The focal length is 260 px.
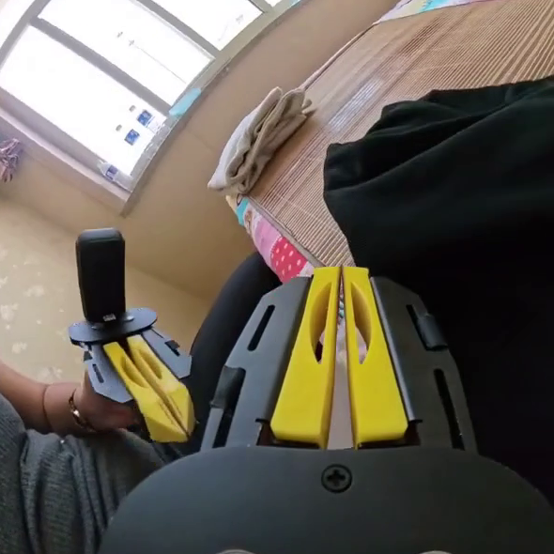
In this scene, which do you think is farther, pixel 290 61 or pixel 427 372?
pixel 290 61

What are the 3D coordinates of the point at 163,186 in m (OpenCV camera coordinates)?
(-0.711, -0.539, 1.516)

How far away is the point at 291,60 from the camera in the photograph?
1297 mm

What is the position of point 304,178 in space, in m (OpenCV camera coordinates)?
(0.057, -0.222, 0.570)

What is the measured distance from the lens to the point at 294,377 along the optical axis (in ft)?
0.236

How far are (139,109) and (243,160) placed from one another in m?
1.189

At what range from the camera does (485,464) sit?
3.5cm

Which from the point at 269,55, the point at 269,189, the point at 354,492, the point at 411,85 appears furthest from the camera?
the point at 269,55

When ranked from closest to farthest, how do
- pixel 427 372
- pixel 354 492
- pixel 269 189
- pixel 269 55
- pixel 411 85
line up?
pixel 354 492 → pixel 427 372 → pixel 411 85 → pixel 269 189 → pixel 269 55

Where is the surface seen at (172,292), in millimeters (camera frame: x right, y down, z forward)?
(-733, 105, 1791)

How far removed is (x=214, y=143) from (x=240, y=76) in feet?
1.425

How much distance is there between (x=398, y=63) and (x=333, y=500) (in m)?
0.837

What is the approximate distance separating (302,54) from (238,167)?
3.907ft

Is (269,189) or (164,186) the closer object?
(269,189)

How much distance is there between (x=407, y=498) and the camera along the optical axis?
36 mm

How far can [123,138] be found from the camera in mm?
1382

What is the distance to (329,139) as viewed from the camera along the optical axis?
577 millimetres

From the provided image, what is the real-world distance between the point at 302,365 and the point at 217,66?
6.068 feet

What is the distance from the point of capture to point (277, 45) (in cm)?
125.1

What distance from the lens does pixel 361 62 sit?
26.98 inches

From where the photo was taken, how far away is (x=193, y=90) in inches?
53.96

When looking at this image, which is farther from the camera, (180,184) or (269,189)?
(180,184)

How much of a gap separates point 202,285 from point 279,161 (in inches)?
52.01
